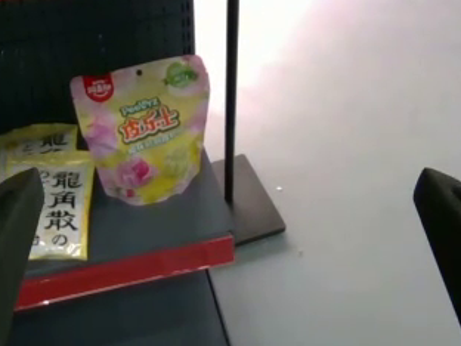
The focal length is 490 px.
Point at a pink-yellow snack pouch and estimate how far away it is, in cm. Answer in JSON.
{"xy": [139, 104], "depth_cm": 61.6}
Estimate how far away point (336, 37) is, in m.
1.792
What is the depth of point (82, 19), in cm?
72.6
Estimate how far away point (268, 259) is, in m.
1.222
